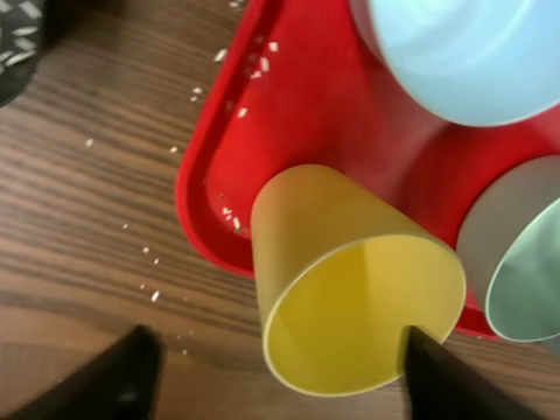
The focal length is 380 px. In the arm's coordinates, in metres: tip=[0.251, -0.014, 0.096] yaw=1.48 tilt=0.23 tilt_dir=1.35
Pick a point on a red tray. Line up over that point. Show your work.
Red tray: at (333, 116)
Spot straight below the gripper: (230, 181)
Error right in the picture ≈ 0.050 m
Error up in the picture ≈ 0.031 m
Picture right, in the arm's axes = (cos(yaw), sin(yaw)) = (cos(1.48), sin(1.48)) = (0.091, 0.996)
Picture up, in the arm's axes = (-sin(yaw), cos(yaw)) = (-0.996, 0.091)
Move = error right × picture right + error up × picture up = 0.050 × (0.091, 0.996) + 0.031 × (-0.996, 0.091) = (-0.026, 0.053) m
New position = tip + move = (0.251, -0.014) + (-0.026, 0.053) = (0.225, 0.039) m
Distance to move = √((-0.026)² + 0.053²) = 0.059 m
Lined up before the move (within 0.02 m)? 0.059 ≥ 0.02, so no
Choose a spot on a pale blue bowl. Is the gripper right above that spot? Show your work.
Pale blue bowl: at (488, 58)
Spot straight below the gripper: (230, 181)
Error right in the picture ≈ 0.120 m
Error up in the picture ≈ 0.057 m
Picture right, in the arm's axes = (cos(yaw), sin(yaw)) = (cos(1.48), sin(1.48)) = (0.091, 0.996)
Picture up, in the arm's axes = (-sin(yaw), cos(yaw)) = (-0.996, 0.091)
Move = error right × picture right + error up × picture up = 0.120 × (0.091, 0.996) + 0.057 × (-0.996, 0.091) = (-0.046, 0.125) m
New position = tip + move = (0.251, -0.014) + (-0.046, 0.125) = (0.205, 0.111) m
Distance to move = √((-0.046)² + 0.125²) = 0.133 m
Lined up (within 0.02 m)? 0.133 ≥ 0.02, so no
